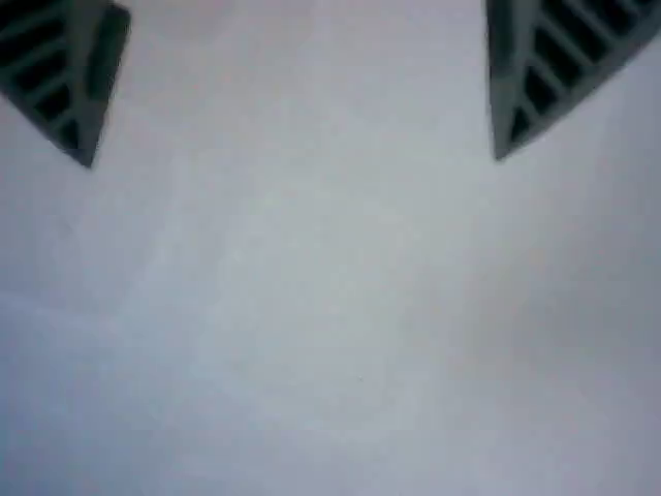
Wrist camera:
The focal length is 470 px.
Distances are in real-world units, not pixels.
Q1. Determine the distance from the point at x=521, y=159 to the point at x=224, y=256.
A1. 155 mm.

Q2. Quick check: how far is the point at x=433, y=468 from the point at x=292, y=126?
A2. 181 mm.

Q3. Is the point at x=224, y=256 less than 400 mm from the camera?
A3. Yes.

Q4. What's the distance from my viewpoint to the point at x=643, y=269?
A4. 234 mm.

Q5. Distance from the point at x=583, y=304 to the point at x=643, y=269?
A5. 36 mm.

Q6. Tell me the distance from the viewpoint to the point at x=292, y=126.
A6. 234 mm.

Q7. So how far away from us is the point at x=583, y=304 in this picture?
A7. 233 mm.

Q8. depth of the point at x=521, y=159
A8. 235 mm.

